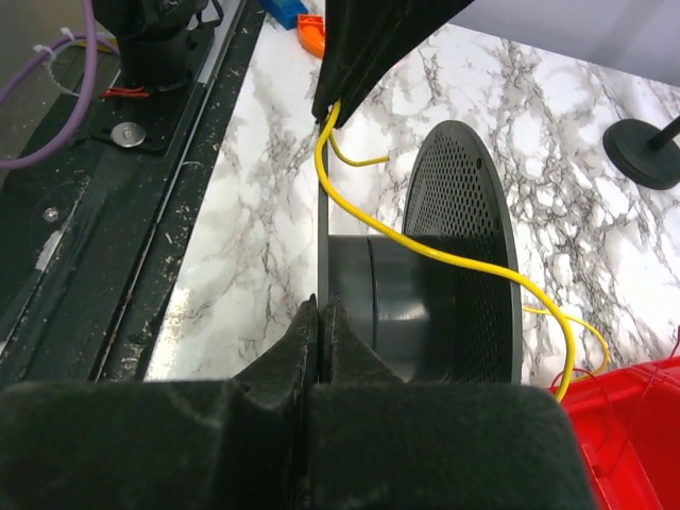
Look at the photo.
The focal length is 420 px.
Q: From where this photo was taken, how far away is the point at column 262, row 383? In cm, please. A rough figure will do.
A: 8 centimetres
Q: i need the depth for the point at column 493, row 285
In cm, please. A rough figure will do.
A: 15 centimetres
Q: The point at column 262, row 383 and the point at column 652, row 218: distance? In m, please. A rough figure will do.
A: 0.57 metres
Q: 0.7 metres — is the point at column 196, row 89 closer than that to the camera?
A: yep
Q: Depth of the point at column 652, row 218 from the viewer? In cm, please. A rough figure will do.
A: 50 centimetres
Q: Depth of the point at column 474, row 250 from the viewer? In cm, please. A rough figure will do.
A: 17 centimetres
